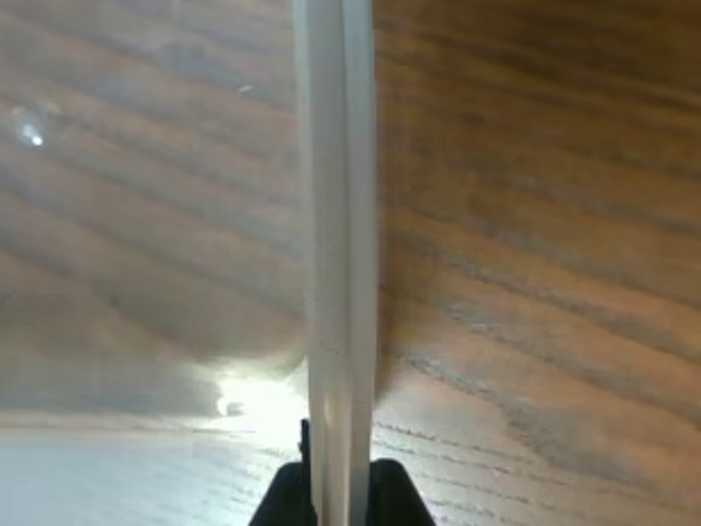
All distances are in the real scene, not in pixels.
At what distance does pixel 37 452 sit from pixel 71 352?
0.031 metres

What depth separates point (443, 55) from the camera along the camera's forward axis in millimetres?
175

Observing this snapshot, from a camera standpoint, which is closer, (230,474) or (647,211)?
(647,211)

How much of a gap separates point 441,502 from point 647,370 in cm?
6.0

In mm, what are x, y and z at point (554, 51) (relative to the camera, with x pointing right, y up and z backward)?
(47, 49, -171)

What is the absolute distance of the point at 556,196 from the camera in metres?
0.175

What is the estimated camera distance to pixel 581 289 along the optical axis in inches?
6.95

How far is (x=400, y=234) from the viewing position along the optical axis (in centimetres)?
18.1

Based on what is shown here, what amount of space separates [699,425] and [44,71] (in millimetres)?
186

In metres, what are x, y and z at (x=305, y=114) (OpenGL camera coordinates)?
(-0.011, 0.036, -0.179)

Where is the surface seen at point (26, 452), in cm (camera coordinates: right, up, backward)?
(-9.1, -5.3, -20.5)

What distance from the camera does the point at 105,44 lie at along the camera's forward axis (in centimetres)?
18.7

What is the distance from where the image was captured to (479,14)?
6.78 inches

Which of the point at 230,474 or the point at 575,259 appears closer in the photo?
the point at 575,259

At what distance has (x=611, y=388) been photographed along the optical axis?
0.178m

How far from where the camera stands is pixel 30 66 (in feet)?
0.626

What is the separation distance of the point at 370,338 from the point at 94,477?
0.088m

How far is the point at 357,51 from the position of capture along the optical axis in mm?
177

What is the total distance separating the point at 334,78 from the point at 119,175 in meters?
0.062

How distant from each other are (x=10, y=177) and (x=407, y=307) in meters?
0.112
